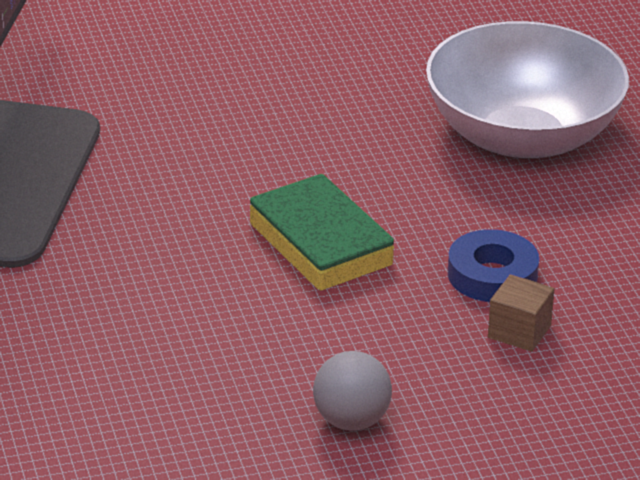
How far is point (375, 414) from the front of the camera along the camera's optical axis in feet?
5.934

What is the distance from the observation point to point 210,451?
1.812m

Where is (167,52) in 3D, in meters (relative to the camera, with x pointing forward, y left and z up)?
(2.246, 0.134, 0.165)

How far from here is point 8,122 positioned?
2132 mm

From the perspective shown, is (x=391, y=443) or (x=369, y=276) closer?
(x=391, y=443)

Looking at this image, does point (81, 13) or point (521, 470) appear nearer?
point (521, 470)

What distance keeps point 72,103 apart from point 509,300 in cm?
47.5

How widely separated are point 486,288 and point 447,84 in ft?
0.875

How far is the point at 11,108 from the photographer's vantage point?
214.9 cm

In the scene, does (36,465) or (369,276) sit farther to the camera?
(369,276)

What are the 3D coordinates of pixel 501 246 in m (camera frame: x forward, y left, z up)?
(1.991, -0.142, -0.005)

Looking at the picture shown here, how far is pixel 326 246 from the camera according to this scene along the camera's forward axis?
1.972 meters

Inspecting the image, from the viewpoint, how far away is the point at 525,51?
2.194m

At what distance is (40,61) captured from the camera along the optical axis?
7.313ft

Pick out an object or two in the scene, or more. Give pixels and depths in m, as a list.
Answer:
- sponge (321, 231): 1.988 m
- ball (352, 390): 1.797 m

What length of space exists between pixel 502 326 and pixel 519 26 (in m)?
0.373

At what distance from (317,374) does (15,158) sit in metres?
0.400

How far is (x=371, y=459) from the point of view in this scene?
5.934ft
